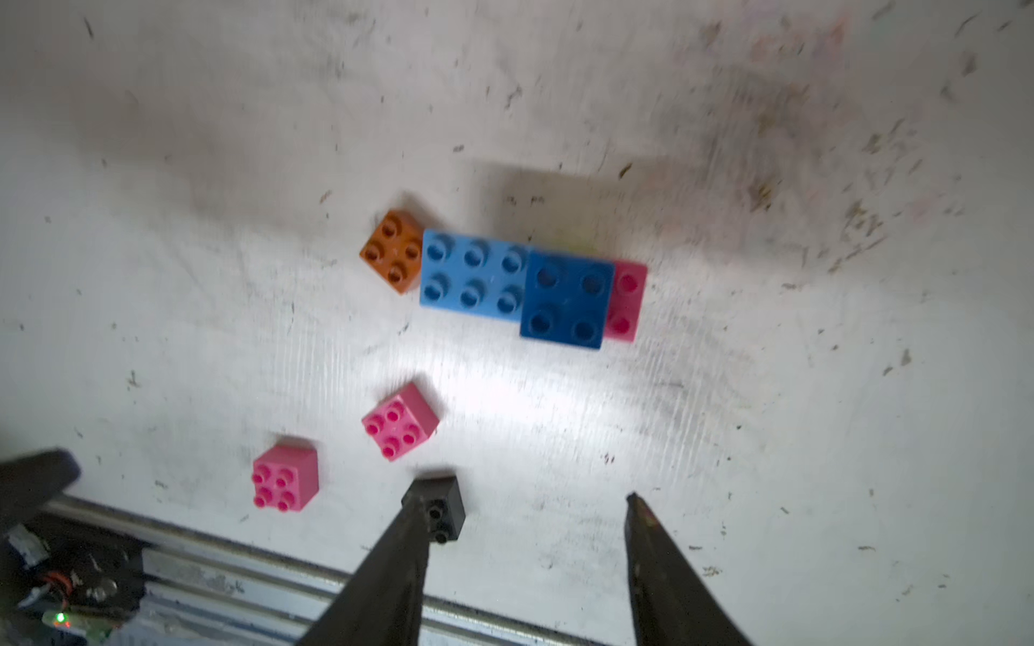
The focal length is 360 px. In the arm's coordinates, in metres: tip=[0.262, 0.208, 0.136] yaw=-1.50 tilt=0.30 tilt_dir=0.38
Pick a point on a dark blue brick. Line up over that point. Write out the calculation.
Dark blue brick: at (565, 300)
Where the gripper would land: (548, 364)
Gap right in the picture: about 0.008 m
Gap up in the picture: about 0.048 m
Picture right, in the arm's axes = (cos(yaw), sin(yaw)) = (cos(-1.50), sin(-1.50)) = (0.071, -0.997)
Picture up, in the arm's axes = (-sin(yaw), cos(yaw)) = (0.997, 0.071)
Move = gap right * picture right + gap up * picture up = 0.008 * (0.071, -0.997) + 0.048 * (0.997, 0.071) = (0.048, -0.005) m
Goal = tip + move = (0.262, 0.208) + (0.048, -0.005) = (0.310, 0.203) m
Distance to move = sqrt(0.048^2 + (-0.005)^2) = 0.048 m
Lined up before the move (within 0.02 m)? 0.048 >= 0.02, so no
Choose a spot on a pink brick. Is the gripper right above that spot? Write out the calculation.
Pink brick: at (629, 302)
Where the gripper would land: (548, 364)
Gap right in the picture: about 0.037 m
Gap up in the picture: about 0.044 m
Picture right, in the arm's axes = (cos(yaw), sin(yaw)) = (cos(-1.50), sin(-1.50)) = (0.071, -0.997)
Picture up, in the arm's axes = (-sin(yaw), cos(yaw)) = (0.997, 0.071)
Move = gap right * picture right + gap up * picture up = 0.037 * (0.071, -0.997) + 0.044 * (0.997, 0.071) = (0.046, -0.034) m
Goal = tip + move = (0.262, 0.208) + (0.046, -0.034) = (0.308, 0.174) m
Distance to move = sqrt(0.046^2 + (-0.034)^2) = 0.057 m
Lined up (within 0.02 m)? 0.057 >= 0.02, so no
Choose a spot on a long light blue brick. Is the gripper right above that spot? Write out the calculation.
Long light blue brick: at (473, 274)
Where the gripper would land: (548, 364)
Gap right in the picture: about -0.031 m
Gap up in the picture: about 0.055 m
Picture right, in the arm's axes = (cos(yaw), sin(yaw)) = (cos(-1.50), sin(-1.50)) = (0.071, -0.997)
Picture up, in the arm's axes = (-sin(yaw), cos(yaw)) = (0.997, 0.071)
Move = gap right * picture right + gap up * picture up = -0.031 * (0.071, -0.997) + 0.055 * (0.997, 0.071) = (0.053, 0.035) m
Goal = tip + move = (0.262, 0.208) + (0.053, 0.035) = (0.315, 0.243) m
Distance to move = sqrt(0.053^2 + 0.035^2) = 0.064 m
Lined up (within 0.02 m)? 0.064 >= 0.02, so no
